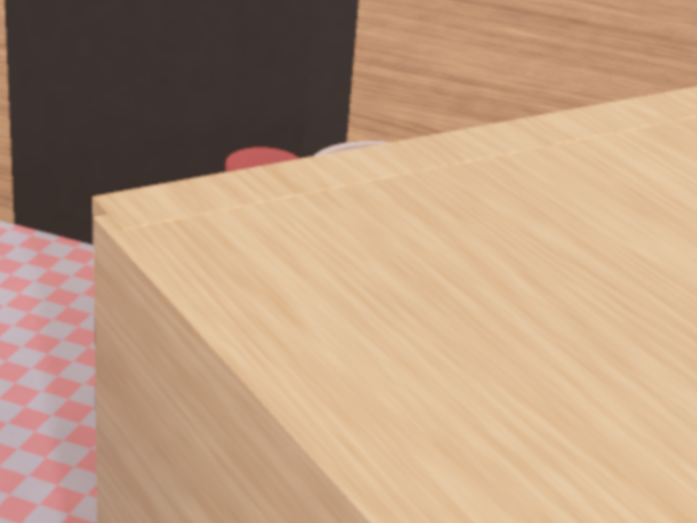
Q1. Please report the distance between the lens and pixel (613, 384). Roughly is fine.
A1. 29cm.

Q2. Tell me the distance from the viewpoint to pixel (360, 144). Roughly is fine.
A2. 66cm.

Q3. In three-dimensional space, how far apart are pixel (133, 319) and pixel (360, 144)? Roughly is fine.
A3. 35cm.

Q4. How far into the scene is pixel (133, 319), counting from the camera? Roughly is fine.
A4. 32cm.

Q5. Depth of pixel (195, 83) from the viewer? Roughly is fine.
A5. 201cm.

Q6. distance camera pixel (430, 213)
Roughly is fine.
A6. 35cm.

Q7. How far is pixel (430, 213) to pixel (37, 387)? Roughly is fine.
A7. 35cm.

